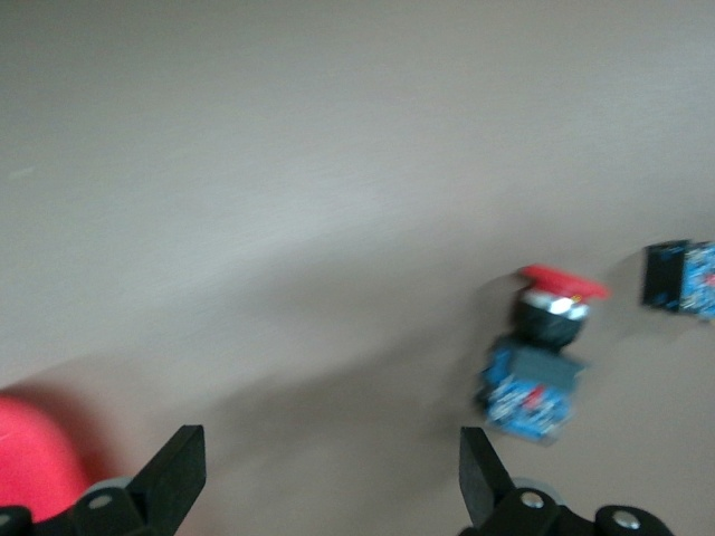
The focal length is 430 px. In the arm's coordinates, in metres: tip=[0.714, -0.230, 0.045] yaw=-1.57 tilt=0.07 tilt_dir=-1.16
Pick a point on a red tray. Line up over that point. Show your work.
Red tray: pixel (34, 470)
Spot straight below the gripper: (333, 389)
Error right in the picture ≈ -0.129 m
Error up in the picture ≈ -0.021 m
Picture right, in the arm's axes = (cos(yaw), sin(yaw)) = (cos(-1.57), sin(-1.57)) = (0.001, -1.000)
Picture up, in the arm's axes = (-sin(yaw), cos(yaw)) = (1.000, 0.001)
Move = error right × picture right + error up × picture up = -0.129 × (0.001, -1.000) + (-0.021) × (1.000, 0.001) = (-0.021, 0.129) m
New position = tip + move = (0.714, -0.230) + (-0.021, 0.129) = (0.693, -0.101) m
Length of the move = √((-0.021)² + 0.129²) = 0.131 m
Lined up to begin with (within 0.02 m)? 0.131 ≥ 0.02, so no
